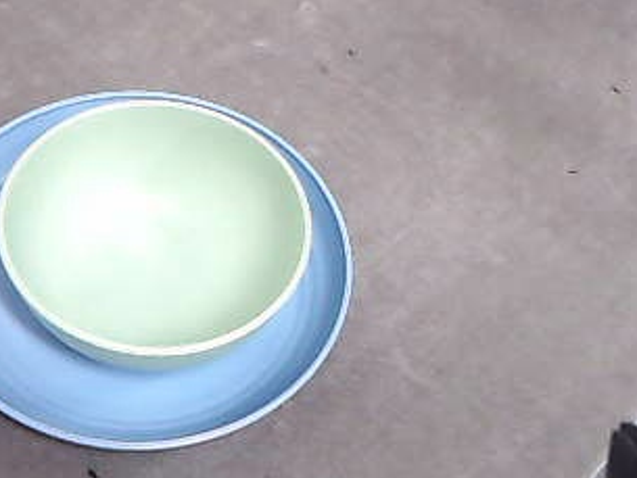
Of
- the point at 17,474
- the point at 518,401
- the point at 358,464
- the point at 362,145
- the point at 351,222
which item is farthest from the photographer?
the point at 362,145

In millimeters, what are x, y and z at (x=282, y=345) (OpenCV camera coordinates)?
(-17, 49, 439)

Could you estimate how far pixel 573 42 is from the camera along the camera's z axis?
61.2cm

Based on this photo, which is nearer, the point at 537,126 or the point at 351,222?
the point at 351,222

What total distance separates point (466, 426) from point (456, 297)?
70 mm

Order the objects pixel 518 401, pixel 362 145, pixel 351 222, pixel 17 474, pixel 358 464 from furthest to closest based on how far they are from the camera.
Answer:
pixel 362 145
pixel 351 222
pixel 518 401
pixel 358 464
pixel 17 474

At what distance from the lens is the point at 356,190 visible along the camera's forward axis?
20.12 inches

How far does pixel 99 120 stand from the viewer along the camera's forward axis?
45.4 centimetres

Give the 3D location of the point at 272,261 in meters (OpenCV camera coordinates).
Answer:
(-0.022, 0.011, 0.446)

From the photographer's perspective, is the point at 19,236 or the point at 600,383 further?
the point at 600,383

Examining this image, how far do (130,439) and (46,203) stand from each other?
127mm

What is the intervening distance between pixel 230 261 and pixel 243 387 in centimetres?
6.5

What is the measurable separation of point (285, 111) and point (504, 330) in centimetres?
17.3

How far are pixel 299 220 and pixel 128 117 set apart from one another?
0.100 metres

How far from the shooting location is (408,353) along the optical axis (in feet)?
1.505

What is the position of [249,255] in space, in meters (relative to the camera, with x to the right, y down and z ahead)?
(-0.033, 0.008, 0.456)

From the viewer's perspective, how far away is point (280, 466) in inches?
16.32

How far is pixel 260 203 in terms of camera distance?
1.521ft

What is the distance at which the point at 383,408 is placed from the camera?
1.441ft

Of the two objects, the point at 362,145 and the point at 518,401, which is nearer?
the point at 518,401

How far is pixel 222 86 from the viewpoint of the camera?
0.540 metres

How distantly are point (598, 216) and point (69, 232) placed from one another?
28.4 cm

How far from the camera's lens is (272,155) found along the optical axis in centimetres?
45.5
